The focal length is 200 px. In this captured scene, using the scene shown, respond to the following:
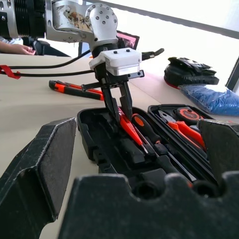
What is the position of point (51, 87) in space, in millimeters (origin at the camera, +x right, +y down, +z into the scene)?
(-163, -76, 473)

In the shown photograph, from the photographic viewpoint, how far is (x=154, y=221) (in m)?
0.043

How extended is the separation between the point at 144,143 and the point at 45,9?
0.800 ft

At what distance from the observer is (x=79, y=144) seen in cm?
32.3

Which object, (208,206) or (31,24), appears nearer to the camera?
(208,206)

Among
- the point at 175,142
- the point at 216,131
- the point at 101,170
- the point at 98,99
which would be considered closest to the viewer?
the point at 216,131

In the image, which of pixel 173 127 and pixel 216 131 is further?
pixel 173 127

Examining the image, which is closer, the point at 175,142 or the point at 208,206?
the point at 208,206

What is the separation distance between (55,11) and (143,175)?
0.257m

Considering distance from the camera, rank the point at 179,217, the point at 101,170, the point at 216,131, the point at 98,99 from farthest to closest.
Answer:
the point at 98,99, the point at 101,170, the point at 216,131, the point at 179,217

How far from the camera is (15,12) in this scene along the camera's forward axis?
0.269 metres

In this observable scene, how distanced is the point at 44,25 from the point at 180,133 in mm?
280

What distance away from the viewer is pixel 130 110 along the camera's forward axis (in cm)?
34.3

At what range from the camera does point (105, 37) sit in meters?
0.300

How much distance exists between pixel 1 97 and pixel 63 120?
0.376 m

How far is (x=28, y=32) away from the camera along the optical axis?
29.0 centimetres

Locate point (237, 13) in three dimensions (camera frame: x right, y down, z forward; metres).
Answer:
(0.539, -0.485, 0.872)

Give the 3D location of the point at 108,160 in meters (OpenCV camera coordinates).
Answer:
(-0.015, 0.054, 0.261)

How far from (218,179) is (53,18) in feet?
0.981

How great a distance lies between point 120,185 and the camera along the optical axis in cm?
5.0

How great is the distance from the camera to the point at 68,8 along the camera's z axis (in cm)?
28.3

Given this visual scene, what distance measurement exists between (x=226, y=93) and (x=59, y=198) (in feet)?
1.948

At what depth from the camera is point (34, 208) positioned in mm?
62
